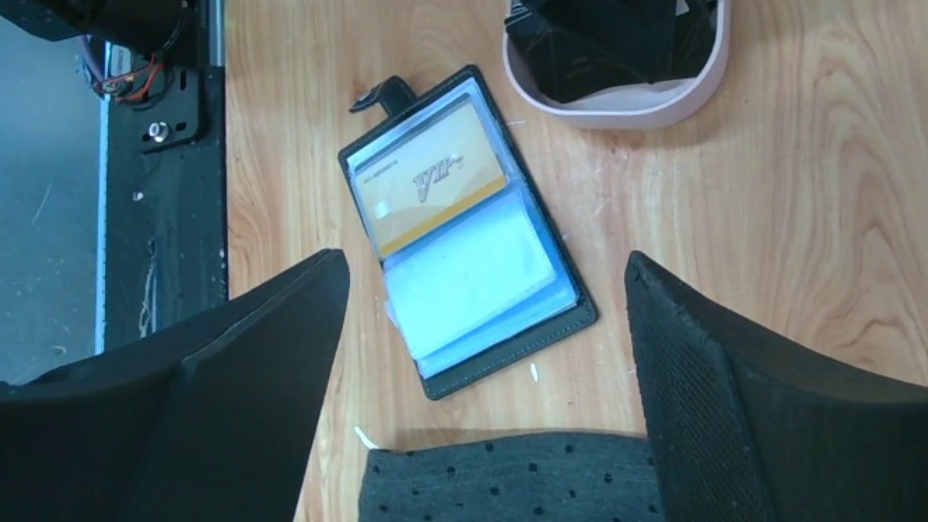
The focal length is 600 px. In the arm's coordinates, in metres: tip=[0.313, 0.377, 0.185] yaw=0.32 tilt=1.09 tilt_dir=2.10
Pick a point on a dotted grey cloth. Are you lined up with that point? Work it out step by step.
Dotted grey cloth: pixel (545, 475)
Spot straight below the gripper: (617, 281)
Gap right in the image ≈ -0.038 m
Gap up in the image ≈ -0.094 m
Image right, in the arm's axes = (cos(yaw), sin(yaw)) = (cos(0.32), sin(0.32)) = (0.949, 0.315)
Image up, in the arm's axes = (-sin(yaw), cos(yaw)) = (-0.315, 0.949)
Move = gap right × image right + gap up × image up = -0.038 × (0.949, 0.315) + (-0.094) × (-0.315, 0.949) = (-0.006, -0.101) m
New position = tip + move = (0.313, 0.377) + (-0.006, -0.101) = (0.307, 0.276) m
Distance to move = √((-0.006)² + (-0.101)²) = 0.101 m
Lined up (within 0.02 m)? 0.101 ≥ 0.02, so no
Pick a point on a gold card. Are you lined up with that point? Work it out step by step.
Gold card: pixel (437, 172)
Spot straight below the gripper: (617, 281)
Gap right in the image ≈ -0.096 m
Gap up in the image ≈ 0.059 m
Image right, in the arm's axes = (cos(yaw), sin(yaw)) = (cos(0.32), sin(0.32)) = (0.949, 0.315)
Image up, in the arm's axes = (-sin(yaw), cos(yaw)) = (-0.315, 0.949)
Move = gap right × image right + gap up × image up = -0.096 × (0.949, 0.315) + 0.059 × (-0.315, 0.949) = (-0.110, 0.026) m
New position = tip + move = (0.313, 0.377) + (-0.110, 0.026) = (0.203, 0.403) m
Distance to move = √((-0.110)² + 0.026²) = 0.113 m
Lined up (within 0.02 m)? 0.113 ≥ 0.02, so no
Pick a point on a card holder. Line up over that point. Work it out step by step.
Card holder: pixel (486, 291)
Spot straight below the gripper: (617, 281)
Gap right in the image ≈ -0.062 m
Gap up in the image ≈ -0.006 m
Image right, in the arm's axes = (cos(yaw), sin(yaw)) = (cos(0.32), sin(0.32)) = (0.949, 0.315)
Image up, in the arm's axes = (-sin(yaw), cos(yaw)) = (-0.315, 0.949)
Move = gap right × image right + gap up × image up = -0.062 × (0.949, 0.315) + (-0.006) × (-0.315, 0.949) = (-0.057, -0.025) m
New position = tip + move = (0.313, 0.377) + (-0.057, -0.025) = (0.256, 0.352) m
Distance to move = √((-0.057)² + (-0.025)²) = 0.062 m
Lined up before moving (within 0.02 m)? 0.062 ≥ 0.02, so no
